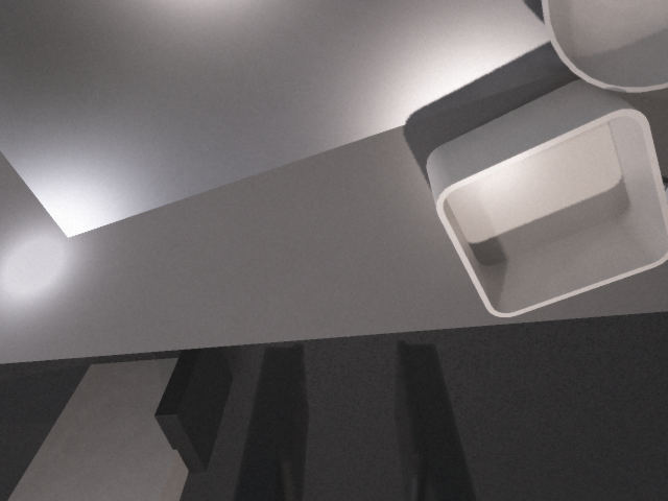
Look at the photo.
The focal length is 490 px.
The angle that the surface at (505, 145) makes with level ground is 90°.
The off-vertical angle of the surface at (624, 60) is 33°.
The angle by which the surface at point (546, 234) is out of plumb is 90°.
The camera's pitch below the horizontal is 56°.
